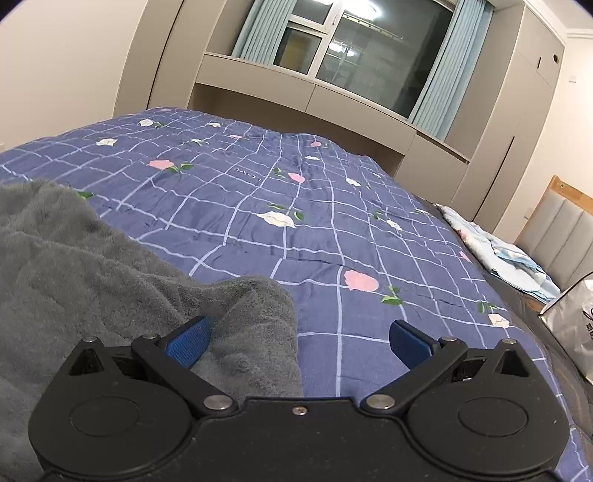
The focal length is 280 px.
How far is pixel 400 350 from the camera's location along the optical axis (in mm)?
116

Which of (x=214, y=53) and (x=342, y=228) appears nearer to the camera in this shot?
(x=342, y=228)

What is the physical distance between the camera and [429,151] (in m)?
1.521

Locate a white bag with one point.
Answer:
(575, 326)

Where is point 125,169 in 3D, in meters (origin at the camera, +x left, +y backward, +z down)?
(0.253, -0.330, -0.125)

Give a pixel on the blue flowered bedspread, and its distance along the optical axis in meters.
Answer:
(315,223), 0.385 meters

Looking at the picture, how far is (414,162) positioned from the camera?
1.564m

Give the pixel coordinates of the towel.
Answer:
[93,267]

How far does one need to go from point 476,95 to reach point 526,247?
3.891 ft

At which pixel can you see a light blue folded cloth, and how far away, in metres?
[508,256], 0.830 metres

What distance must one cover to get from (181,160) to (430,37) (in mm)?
2585

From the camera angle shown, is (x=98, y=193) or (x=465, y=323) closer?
(x=98, y=193)

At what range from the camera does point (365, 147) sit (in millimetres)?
1625

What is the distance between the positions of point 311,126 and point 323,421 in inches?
68.13

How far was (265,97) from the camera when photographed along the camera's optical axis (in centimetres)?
137.0

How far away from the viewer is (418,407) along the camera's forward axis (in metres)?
0.052

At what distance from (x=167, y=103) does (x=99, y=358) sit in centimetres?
174.6

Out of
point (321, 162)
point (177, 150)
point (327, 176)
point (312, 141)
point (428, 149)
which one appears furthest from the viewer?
point (428, 149)

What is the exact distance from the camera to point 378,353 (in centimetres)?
19.7

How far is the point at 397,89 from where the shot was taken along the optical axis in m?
1.980

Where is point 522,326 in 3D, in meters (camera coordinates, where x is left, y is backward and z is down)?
(-0.483, -0.446, 0.154)
